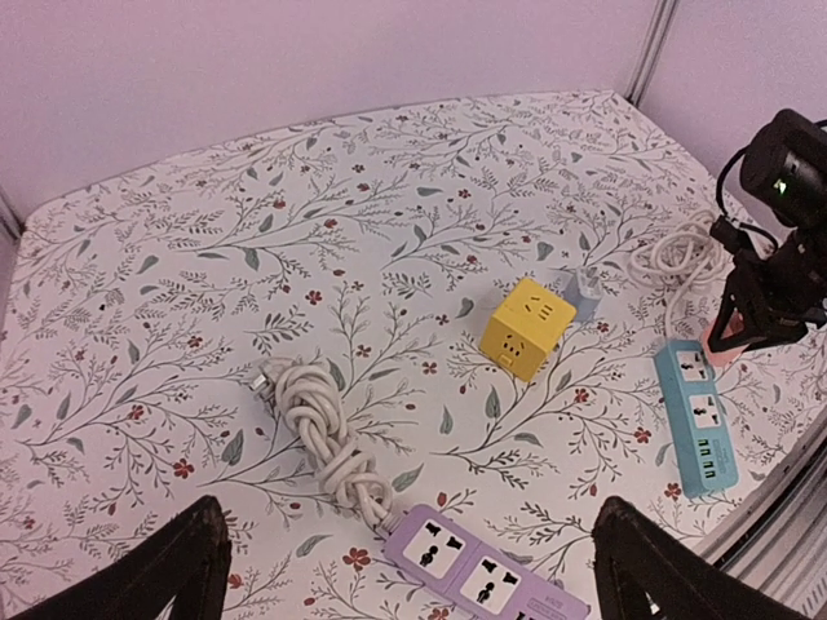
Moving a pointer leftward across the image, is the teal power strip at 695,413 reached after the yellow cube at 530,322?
no
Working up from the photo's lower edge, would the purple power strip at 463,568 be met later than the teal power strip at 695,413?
no
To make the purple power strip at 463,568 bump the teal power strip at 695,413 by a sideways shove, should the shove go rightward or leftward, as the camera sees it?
rightward
